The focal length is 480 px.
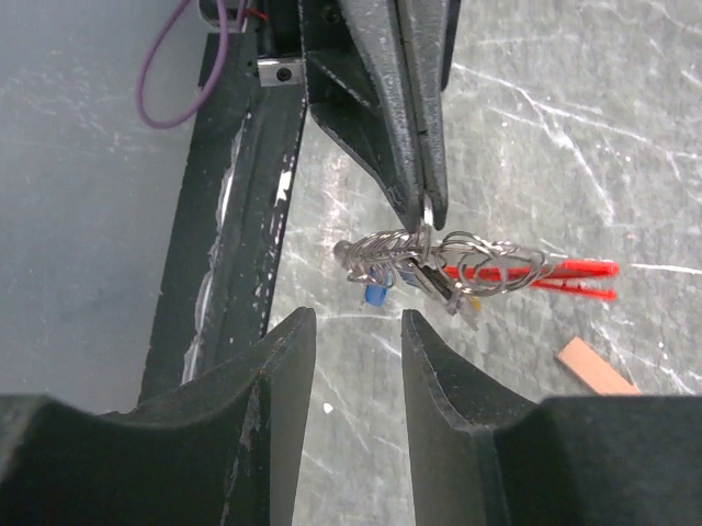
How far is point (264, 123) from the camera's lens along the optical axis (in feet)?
1.673

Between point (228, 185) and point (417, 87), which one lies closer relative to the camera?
point (417, 87)

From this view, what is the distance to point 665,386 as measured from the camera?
0.400 m

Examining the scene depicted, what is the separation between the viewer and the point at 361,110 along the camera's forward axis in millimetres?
177

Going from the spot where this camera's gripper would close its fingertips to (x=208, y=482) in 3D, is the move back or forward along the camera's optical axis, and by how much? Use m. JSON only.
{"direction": "back", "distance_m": 0.091}

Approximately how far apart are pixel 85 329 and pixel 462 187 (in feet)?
1.367

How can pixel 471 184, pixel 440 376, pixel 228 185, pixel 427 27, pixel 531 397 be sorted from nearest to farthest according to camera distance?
pixel 440 376 < pixel 427 27 < pixel 531 397 < pixel 471 184 < pixel 228 185

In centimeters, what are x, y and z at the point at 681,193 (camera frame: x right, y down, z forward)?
(30.6, -6.4, 42.2)

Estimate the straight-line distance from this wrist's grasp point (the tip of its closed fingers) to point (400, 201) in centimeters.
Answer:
4.0

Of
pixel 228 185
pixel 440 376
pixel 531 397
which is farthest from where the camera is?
pixel 228 185

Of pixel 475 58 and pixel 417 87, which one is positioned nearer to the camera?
pixel 417 87

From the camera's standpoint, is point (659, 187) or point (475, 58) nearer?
point (659, 187)

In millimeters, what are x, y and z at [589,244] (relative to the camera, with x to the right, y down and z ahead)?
(222, -17, 430)

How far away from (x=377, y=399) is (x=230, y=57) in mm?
397

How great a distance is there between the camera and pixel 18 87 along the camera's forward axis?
0.578 metres

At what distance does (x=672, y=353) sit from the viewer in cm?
40.3

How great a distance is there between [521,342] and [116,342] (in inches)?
15.91

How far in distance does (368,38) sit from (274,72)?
6.6cm

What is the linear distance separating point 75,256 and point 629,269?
1.845 feet

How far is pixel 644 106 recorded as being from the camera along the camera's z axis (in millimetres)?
440

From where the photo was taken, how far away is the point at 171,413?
71 millimetres

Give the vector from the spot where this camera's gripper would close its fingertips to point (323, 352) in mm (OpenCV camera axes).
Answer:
(-28, 68, 313)

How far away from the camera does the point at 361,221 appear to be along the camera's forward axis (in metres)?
0.475

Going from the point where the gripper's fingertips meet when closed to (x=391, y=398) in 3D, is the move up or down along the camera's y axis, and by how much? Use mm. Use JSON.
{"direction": "down", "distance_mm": 108}

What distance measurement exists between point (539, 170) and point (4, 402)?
474mm

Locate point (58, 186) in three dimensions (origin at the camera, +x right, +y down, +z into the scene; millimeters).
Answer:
(-327, -86, 545)

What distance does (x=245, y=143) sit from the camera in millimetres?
509
